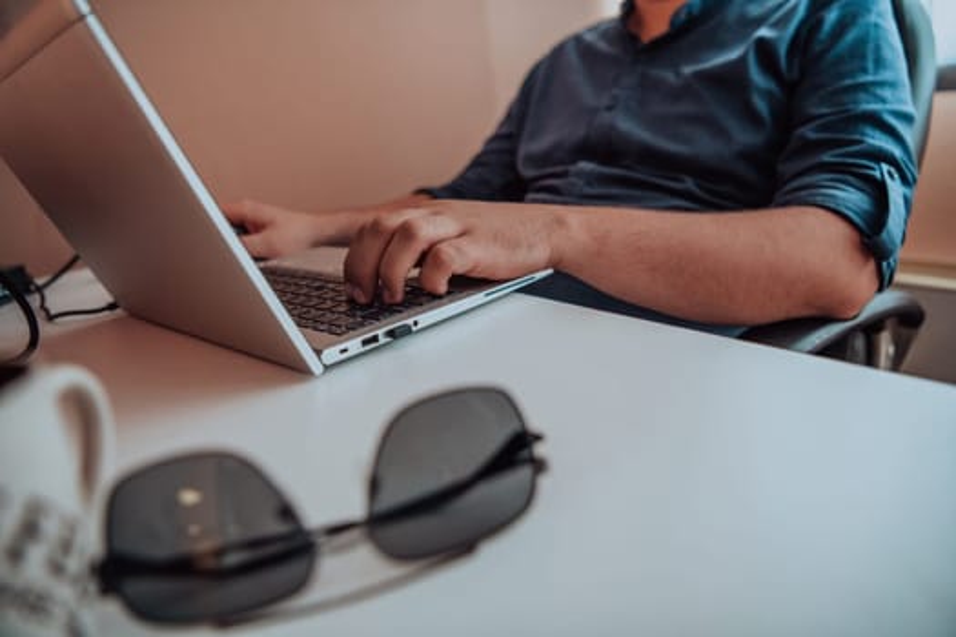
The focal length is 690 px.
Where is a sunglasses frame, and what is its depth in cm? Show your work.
Position in the image: (319, 534)
Edge pixels: (101, 588), (545, 461)
Size in pixels = sqrt((545 - 101)^2 + (588 - 461)^2) = 462 px
Actual size ≈ 14.0 cm
Depth = focal length * actual size / size in pixels = 690 * 14.0 / 462 = 20.9 cm
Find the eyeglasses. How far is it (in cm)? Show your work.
Position in the image: (263, 537)
Edge pixels: (99, 570), (539, 439)
Size in pixels = sqrt((539 - 99)^2 + (570 - 439)^2) = 459 px
Actual size ≈ 13.9 cm
Depth = focal length * actual size / size in pixels = 690 * 13.9 / 459 = 20.9 cm
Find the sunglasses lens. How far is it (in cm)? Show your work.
Position in the image: (199, 539)
Edge pixels: (108, 534), (314, 548)
Size in pixels = sqrt((314 - 108)^2 + (548 - 534)^2) = 206 px
Actual size ≈ 6.0 cm
Depth = focal length * actual size / size in pixels = 690 * 6.0 / 206 = 20.1 cm
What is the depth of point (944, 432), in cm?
27.3
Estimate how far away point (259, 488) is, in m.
0.211
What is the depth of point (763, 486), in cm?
24.9
